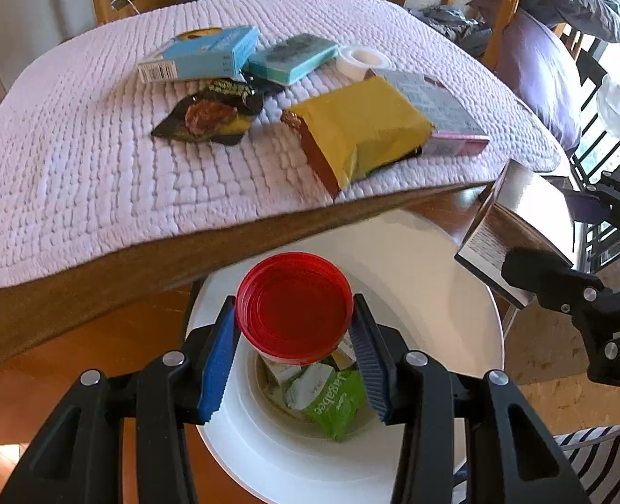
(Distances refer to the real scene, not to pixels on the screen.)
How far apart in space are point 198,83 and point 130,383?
0.185 metres

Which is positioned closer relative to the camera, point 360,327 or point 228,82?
point 360,327

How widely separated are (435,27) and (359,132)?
5.189 feet

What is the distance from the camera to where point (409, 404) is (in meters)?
0.066

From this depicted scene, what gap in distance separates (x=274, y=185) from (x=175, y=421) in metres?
0.113

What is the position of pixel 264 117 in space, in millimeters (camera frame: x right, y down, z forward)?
(-27, -81, 158)

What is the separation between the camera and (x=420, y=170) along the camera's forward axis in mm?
160

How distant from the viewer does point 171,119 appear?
0.147 meters

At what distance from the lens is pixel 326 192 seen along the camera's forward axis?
0.142 meters

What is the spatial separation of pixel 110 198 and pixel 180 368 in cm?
10.2

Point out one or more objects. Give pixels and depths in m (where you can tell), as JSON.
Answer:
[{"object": "yellow bag", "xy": [361, 128], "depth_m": 0.128}, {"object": "dark wrapper", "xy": [211, 117], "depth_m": 0.147}, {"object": "green wrapper", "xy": [335, 399], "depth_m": 0.311}, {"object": "round white bin", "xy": [436, 269]}, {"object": "silver box", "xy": [496, 231], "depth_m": 0.115}, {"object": "quilted table cover", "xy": [85, 156], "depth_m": 0.128}]

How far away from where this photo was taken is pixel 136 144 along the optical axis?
13.8 centimetres

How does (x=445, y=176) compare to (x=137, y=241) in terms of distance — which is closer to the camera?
(x=137, y=241)

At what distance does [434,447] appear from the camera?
0.154 feet

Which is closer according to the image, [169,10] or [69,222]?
[69,222]

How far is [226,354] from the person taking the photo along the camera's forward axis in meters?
0.093

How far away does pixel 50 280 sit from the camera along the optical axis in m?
0.100

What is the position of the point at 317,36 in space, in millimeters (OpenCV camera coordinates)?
(9, -186, 197)
